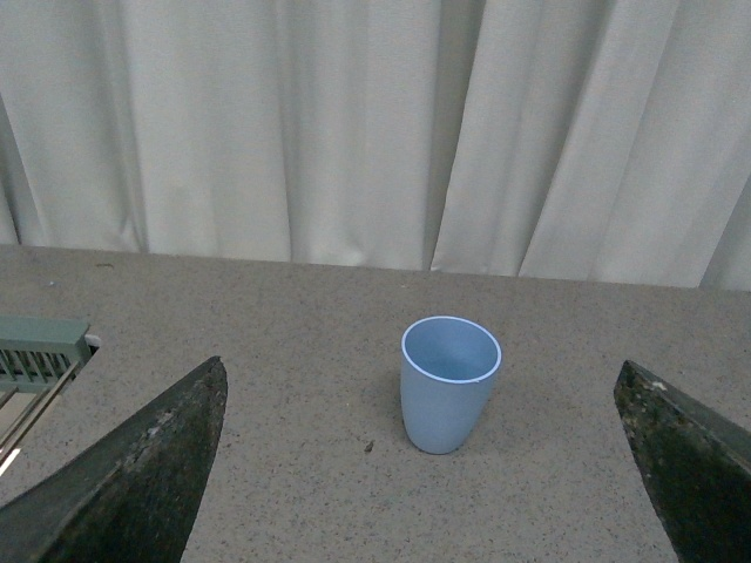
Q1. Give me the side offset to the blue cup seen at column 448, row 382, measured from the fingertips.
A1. Right 4.6 centimeters

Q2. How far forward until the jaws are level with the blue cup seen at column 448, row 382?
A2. 18.5 centimeters

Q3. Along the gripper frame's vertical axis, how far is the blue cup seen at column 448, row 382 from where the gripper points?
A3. Down 16.2 centimeters

